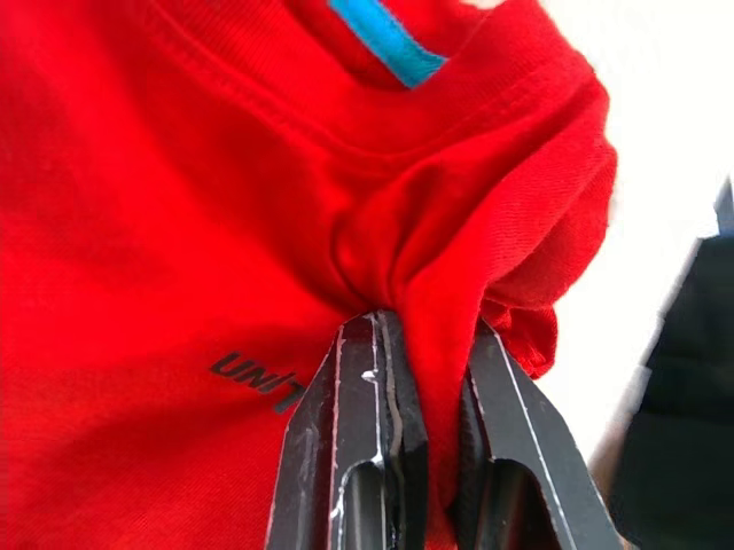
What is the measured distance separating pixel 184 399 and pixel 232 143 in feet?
0.170

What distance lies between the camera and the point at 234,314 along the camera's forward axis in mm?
90

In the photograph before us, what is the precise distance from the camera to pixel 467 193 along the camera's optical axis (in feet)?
0.249

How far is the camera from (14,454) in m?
0.077

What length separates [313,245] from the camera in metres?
0.088

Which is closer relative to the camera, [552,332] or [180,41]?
[180,41]

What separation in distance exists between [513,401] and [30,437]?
0.082 meters

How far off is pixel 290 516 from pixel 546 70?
77 mm

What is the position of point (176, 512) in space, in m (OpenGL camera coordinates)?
(-0.039, -0.050, -0.091)

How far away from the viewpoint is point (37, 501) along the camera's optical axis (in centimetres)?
8.0

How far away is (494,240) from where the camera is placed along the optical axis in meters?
0.069

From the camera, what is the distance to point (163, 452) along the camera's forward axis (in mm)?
92

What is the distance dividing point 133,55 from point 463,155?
57mm

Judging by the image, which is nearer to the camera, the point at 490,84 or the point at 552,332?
the point at 490,84

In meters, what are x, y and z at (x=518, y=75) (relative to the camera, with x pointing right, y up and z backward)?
(0.026, 0.033, -0.075)

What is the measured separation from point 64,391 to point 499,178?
0.085 m

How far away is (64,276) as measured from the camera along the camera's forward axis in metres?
0.076

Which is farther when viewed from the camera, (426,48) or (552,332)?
(552,332)

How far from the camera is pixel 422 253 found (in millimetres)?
80

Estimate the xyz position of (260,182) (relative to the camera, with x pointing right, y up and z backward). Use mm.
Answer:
(-20, 17, -83)
